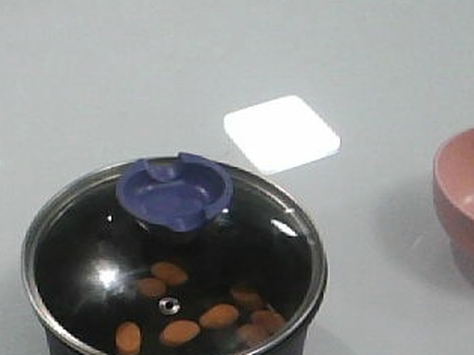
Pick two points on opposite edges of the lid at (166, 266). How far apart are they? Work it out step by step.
Real size ≈ 16.7 cm
Opposite edges: (27, 287), (319, 243)
Size in the image = √((319 - 27)² + (287 - 243)²) = 295 px
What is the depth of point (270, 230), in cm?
44.9
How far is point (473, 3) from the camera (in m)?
0.82
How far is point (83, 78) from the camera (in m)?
0.72
